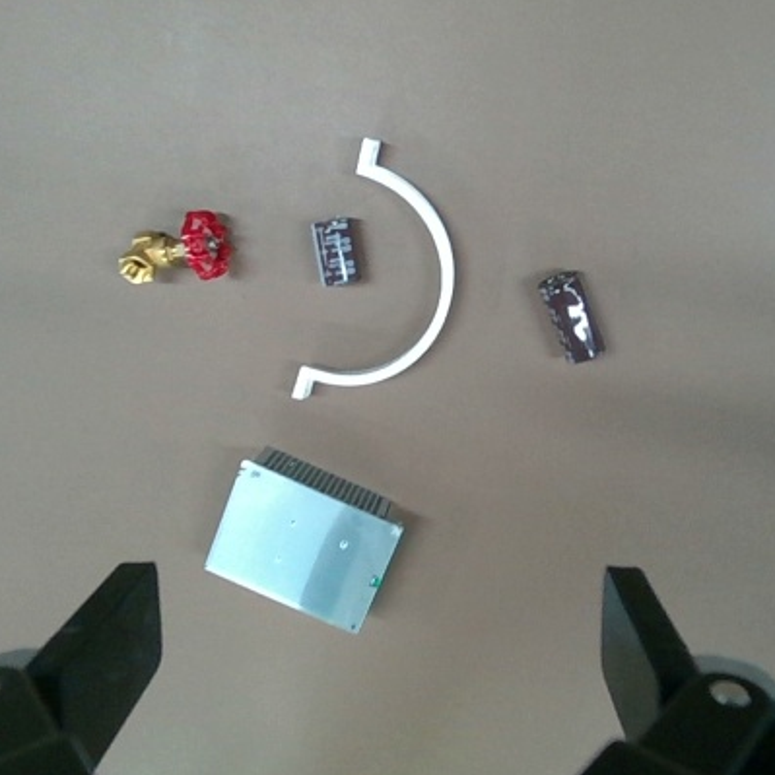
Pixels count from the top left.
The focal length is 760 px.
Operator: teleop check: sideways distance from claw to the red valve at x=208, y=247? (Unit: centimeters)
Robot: left: 14.5 cm
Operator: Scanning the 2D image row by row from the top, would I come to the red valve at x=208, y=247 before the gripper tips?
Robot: yes
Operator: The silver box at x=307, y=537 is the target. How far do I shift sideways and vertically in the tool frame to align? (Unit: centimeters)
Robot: left: 8.1 cm, then down: 13.5 cm
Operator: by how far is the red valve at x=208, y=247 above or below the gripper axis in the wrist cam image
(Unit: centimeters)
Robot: up: 8.3 cm
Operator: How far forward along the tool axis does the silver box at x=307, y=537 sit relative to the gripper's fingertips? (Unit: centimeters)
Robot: approx. 39.4 cm
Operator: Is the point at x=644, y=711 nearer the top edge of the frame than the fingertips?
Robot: no
